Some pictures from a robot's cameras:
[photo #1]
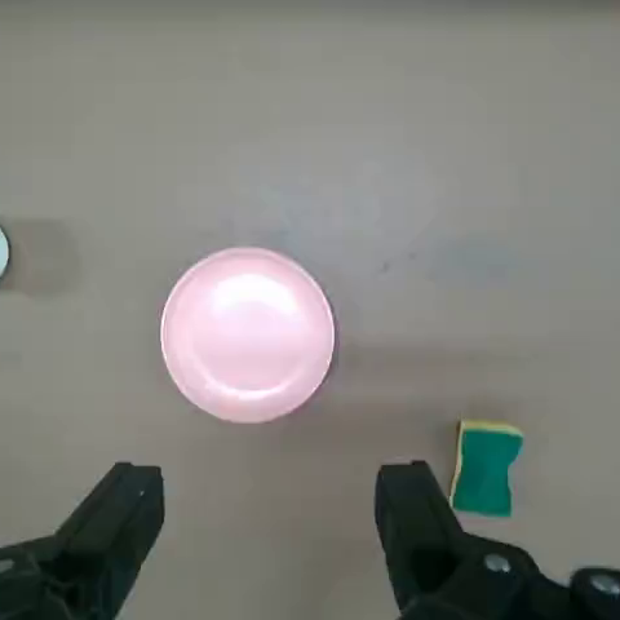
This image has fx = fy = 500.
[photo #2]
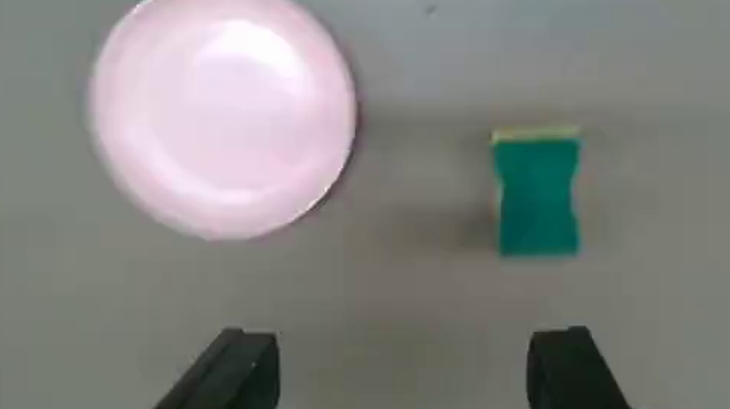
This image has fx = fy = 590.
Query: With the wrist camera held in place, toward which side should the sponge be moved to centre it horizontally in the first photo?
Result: left
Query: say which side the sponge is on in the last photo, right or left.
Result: right
